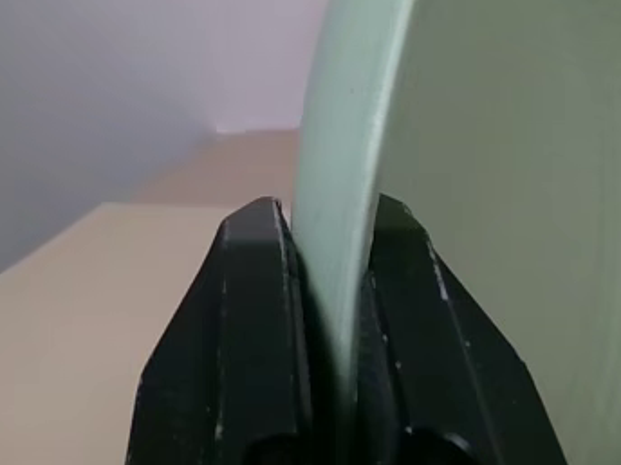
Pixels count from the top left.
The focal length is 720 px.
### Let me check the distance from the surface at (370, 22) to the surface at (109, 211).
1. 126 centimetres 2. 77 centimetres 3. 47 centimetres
2

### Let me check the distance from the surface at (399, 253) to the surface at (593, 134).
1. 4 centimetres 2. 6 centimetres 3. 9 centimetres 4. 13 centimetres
4

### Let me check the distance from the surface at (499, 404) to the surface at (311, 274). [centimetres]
2 centimetres

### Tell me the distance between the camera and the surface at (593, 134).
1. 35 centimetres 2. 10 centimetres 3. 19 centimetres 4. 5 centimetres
3

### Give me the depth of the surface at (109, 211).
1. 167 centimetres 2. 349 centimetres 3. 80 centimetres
3

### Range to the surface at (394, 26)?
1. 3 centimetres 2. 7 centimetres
2

